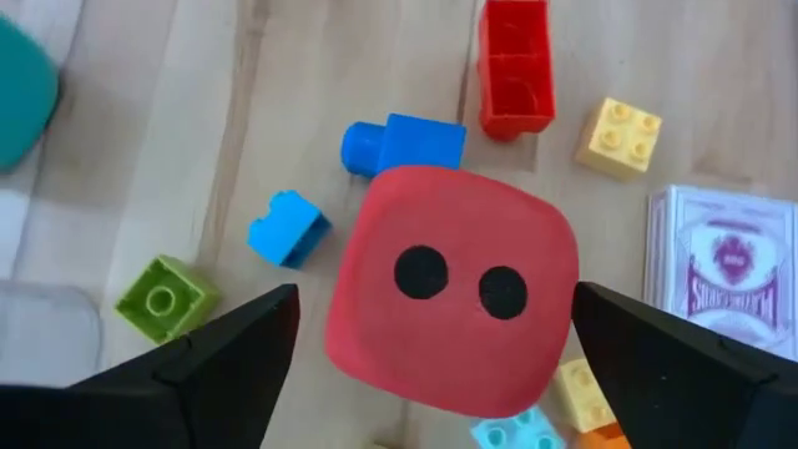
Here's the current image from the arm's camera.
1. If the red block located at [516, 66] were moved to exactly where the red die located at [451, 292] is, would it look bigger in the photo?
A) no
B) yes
B
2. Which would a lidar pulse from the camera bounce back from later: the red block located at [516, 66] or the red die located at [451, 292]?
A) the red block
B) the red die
A
